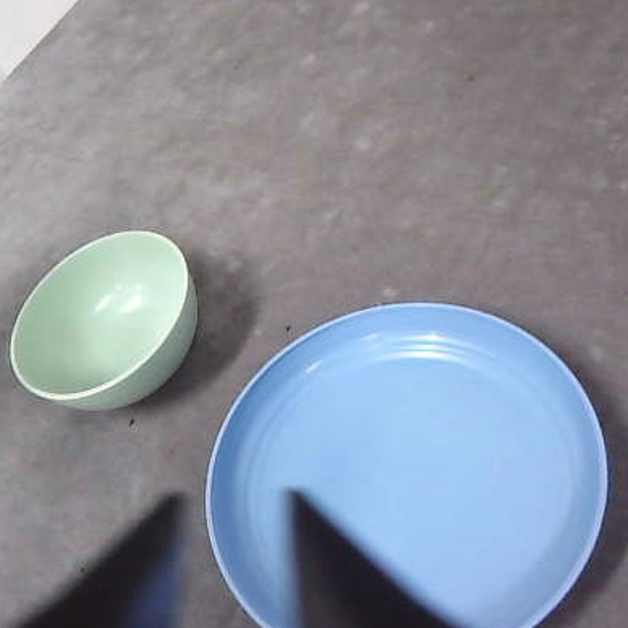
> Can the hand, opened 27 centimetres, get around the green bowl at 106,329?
Yes
